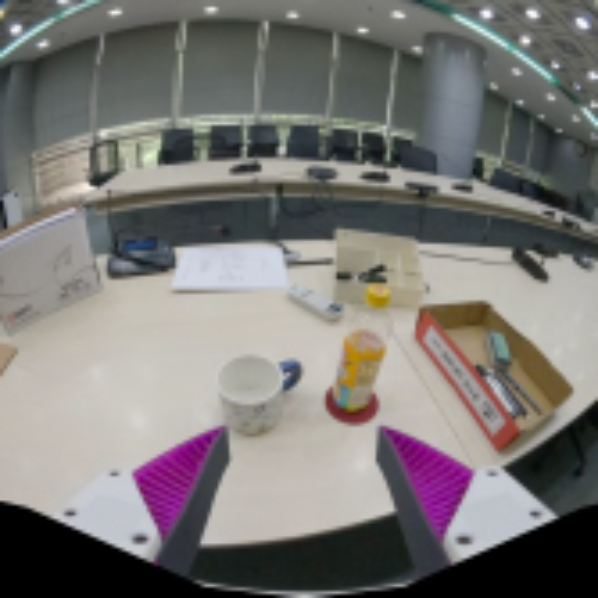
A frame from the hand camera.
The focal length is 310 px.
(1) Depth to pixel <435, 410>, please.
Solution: 47.9 centimeters, roughly.
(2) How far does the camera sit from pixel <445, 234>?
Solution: About 333.7 centimeters from the camera.
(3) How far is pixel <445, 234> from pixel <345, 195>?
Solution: About 198.3 centimeters, straight-line.
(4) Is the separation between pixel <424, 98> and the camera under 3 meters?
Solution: no
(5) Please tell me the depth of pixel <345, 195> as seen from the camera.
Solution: Estimated at 194.8 centimeters.
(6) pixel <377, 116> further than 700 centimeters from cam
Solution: no
